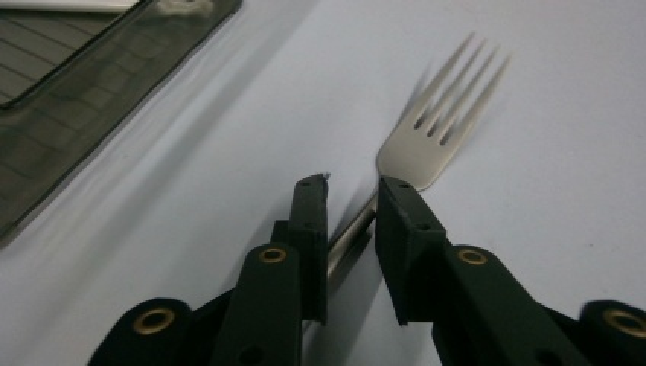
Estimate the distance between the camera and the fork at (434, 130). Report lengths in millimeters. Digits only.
134
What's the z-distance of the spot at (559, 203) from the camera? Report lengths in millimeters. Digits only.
122
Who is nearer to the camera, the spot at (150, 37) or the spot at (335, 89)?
spot at (150, 37)
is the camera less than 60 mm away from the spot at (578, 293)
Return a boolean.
false
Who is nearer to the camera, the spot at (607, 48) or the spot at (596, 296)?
spot at (596, 296)
